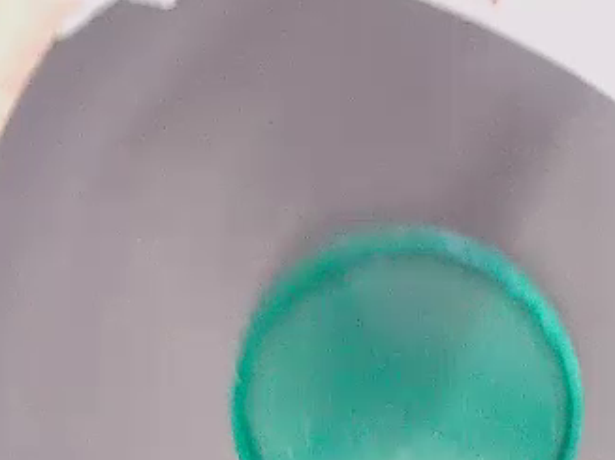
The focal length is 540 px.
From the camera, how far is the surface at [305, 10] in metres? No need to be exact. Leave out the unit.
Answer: 0.15
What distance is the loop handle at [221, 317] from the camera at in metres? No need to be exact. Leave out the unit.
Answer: not in the image
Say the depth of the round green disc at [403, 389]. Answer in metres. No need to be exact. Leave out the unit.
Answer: 0.12
